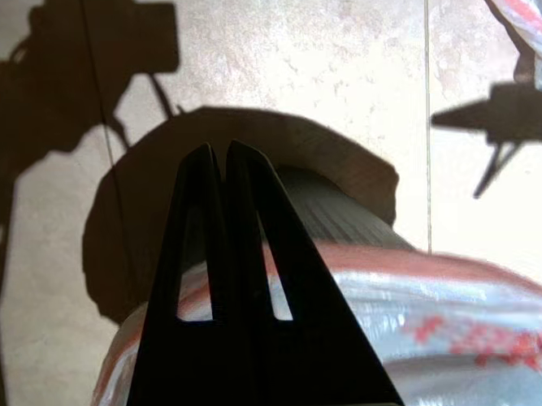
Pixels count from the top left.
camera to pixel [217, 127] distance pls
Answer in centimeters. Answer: 49.7 centimeters
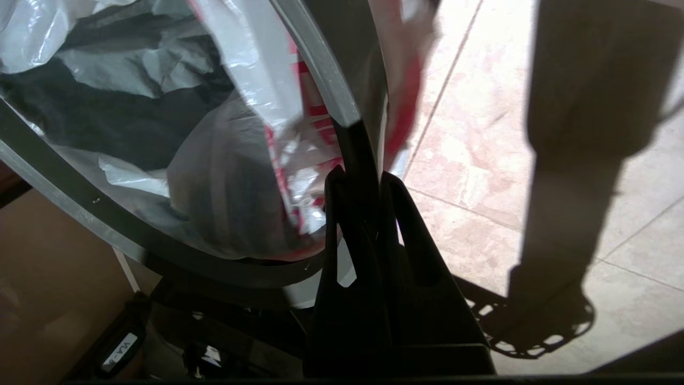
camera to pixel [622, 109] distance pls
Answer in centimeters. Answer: 35.6 centimeters
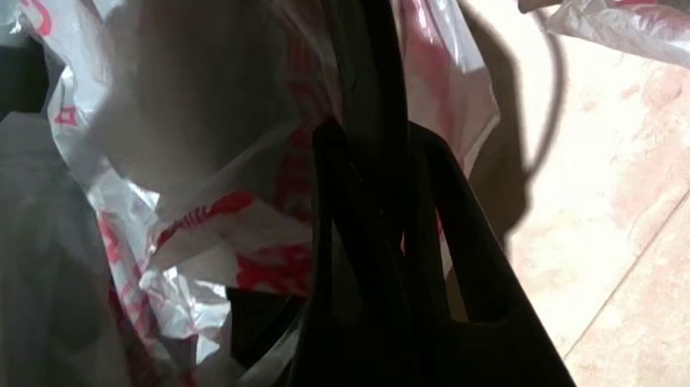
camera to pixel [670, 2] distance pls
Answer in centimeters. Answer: 35.6 centimeters
